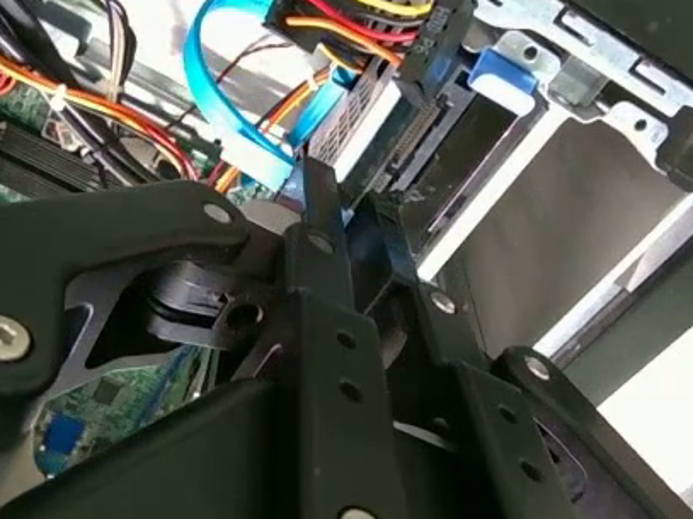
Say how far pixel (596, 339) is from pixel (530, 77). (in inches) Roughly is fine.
3 inches

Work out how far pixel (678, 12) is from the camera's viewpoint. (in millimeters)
149 millimeters

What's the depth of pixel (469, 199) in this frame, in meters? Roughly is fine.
0.20 meters

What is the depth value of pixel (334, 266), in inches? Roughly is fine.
5 inches

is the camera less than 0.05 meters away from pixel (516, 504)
no

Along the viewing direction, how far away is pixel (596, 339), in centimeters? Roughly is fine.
20 centimeters

